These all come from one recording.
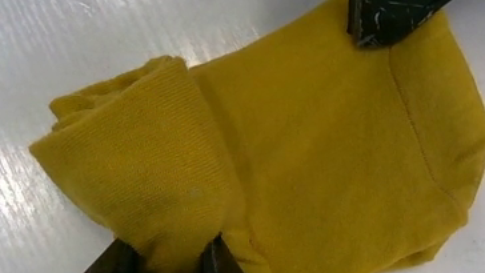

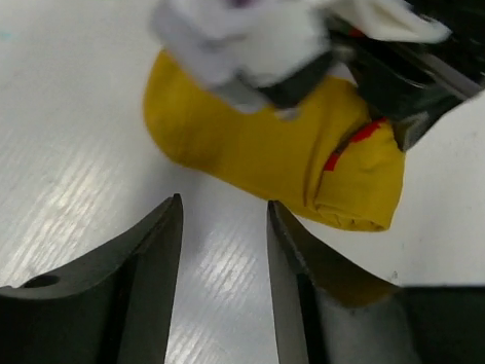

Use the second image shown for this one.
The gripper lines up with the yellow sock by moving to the right.
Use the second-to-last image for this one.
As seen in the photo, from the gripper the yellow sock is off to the right.
